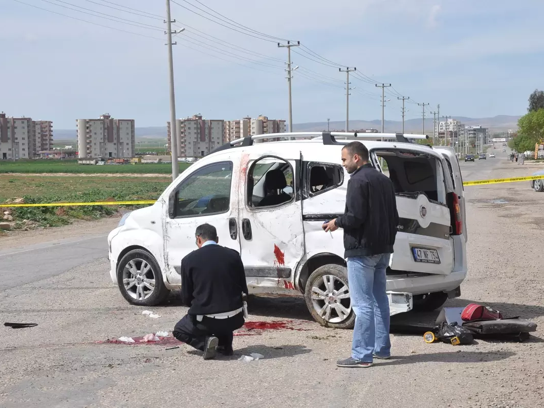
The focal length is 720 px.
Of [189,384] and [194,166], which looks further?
[194,166]

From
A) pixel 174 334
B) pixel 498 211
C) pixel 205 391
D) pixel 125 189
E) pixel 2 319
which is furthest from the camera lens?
pixel 125 189

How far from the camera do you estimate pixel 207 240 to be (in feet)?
21.7

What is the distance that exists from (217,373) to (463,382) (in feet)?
6.57

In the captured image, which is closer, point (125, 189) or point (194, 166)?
point (194, 166)

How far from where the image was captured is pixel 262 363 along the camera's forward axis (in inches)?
251

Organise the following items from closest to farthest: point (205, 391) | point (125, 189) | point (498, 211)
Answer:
point (205, 391) < point (498, 211) < point (125, 189)

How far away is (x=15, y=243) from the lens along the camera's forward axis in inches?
686

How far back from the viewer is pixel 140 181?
66.9m

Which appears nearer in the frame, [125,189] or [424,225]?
[424,225]

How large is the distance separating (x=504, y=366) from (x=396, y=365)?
0.89m

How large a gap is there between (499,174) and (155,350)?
52.2 meters

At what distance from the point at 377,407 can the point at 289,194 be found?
330cm

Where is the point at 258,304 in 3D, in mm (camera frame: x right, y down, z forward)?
(-172, 1295, 9241)

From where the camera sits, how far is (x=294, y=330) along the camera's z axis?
7671 millimetres

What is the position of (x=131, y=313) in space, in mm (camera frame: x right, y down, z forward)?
(-1687, 1311, 8590)

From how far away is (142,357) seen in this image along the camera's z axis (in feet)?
21.4

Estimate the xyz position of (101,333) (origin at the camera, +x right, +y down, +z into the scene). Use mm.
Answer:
(-1796, 1364, 7522)

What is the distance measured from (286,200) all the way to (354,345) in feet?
7.34

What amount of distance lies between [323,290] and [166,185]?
150ft

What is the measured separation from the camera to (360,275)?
608 centimetres

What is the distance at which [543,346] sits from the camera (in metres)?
6.78

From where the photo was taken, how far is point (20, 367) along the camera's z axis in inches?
242
